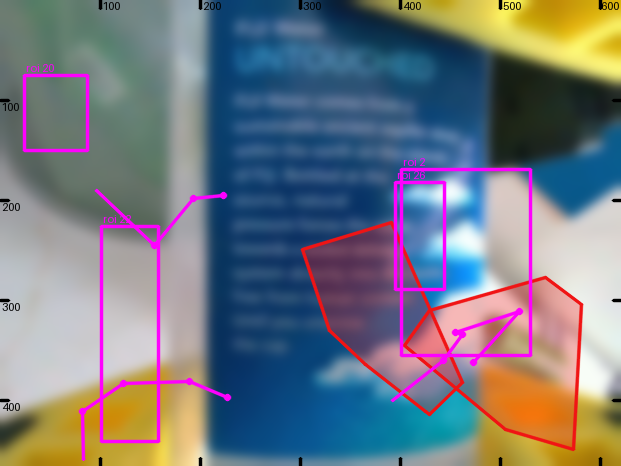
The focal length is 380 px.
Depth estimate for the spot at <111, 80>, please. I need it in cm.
20.6 cm.
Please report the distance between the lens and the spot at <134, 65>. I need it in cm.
19.9 cm.
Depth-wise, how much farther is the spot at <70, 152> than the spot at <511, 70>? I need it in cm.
13.4 cm.
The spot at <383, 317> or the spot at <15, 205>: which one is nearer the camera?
The spot at <383, 317>.
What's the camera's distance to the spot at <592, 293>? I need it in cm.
60.1 cm.
